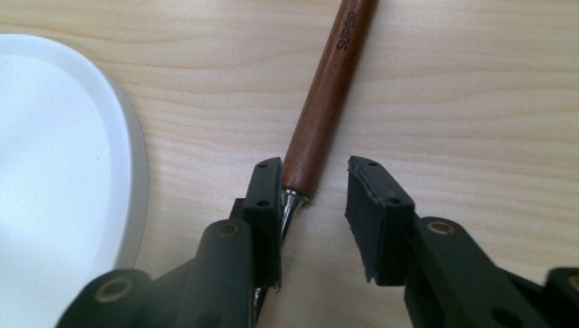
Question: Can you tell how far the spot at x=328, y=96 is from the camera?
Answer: It's 135 millimetres away.

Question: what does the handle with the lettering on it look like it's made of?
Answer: dark brown wood

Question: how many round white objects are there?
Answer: just one

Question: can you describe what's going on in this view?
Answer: a utensil with a brown handle and a shiny metal shaft is lying on a pale surface with a wavy grain. the black gripper jaws are open, with the utensil close to the left one. part of a round white object shows at the left edge.

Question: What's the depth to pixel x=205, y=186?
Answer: Roughly 142 millimetres from the viewpoint.

